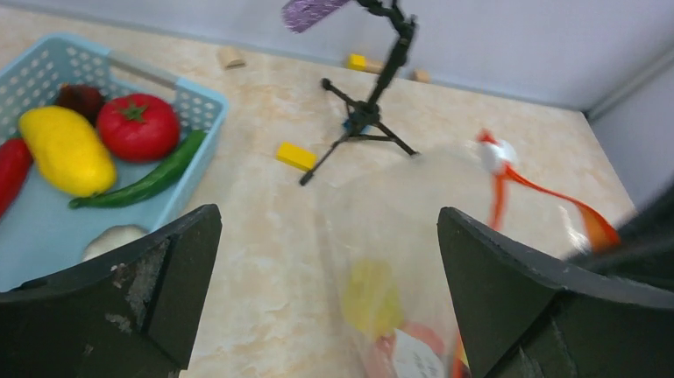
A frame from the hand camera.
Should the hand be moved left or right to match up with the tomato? left
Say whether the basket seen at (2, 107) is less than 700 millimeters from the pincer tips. yep
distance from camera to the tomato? around 397 millimeters
